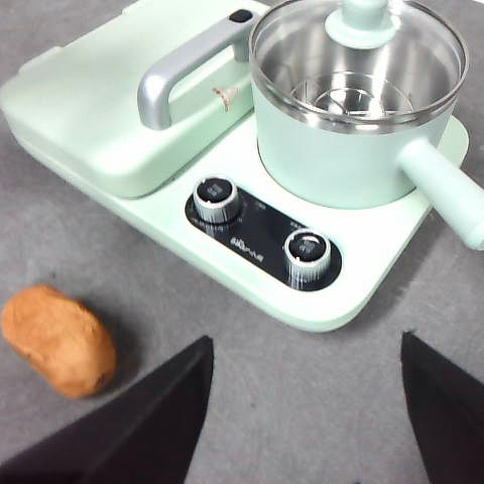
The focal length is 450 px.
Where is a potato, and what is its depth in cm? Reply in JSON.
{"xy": [58, 341], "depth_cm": 30.3}
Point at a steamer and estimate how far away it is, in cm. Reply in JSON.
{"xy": [349, 151], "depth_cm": 30.8}
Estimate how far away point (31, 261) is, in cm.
38.9
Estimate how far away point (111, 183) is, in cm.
34.6
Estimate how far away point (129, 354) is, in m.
0.346
